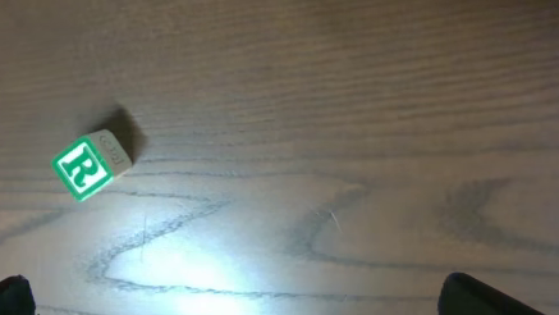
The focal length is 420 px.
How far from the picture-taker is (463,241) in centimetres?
25.9

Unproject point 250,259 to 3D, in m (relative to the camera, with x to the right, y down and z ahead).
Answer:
(-0.019, 0.065, 0.265)

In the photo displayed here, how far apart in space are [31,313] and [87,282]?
0.663 ft

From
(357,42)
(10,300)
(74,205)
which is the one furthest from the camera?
(74,205)

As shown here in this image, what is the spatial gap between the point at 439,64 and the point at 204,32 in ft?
0.44

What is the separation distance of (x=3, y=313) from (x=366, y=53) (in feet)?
0.70

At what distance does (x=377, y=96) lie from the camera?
24.6cm

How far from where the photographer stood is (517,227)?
257mm

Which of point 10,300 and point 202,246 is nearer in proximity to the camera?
point 10,300

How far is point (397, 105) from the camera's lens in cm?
24.6

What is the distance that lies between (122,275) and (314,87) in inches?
6.91

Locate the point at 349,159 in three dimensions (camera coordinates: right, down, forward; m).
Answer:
(0.041, 0.001, 0.252)

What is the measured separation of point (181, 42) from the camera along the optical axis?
0.794 ft

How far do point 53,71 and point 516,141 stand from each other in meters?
0.28

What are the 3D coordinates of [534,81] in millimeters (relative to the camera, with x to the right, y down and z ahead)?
(138, -42, 243)

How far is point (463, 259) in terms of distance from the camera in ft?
0.86

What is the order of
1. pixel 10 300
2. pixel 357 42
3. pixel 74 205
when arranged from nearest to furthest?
pixel 10 300 → pixel 357 42 → pixel 74 205

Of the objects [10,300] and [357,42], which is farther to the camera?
[357,42]

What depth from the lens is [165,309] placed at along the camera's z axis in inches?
10.74

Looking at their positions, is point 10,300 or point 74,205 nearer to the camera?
point 10,300

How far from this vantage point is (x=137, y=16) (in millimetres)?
239

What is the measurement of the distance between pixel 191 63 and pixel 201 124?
0.04 metres

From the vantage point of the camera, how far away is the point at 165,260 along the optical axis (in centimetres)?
26.7
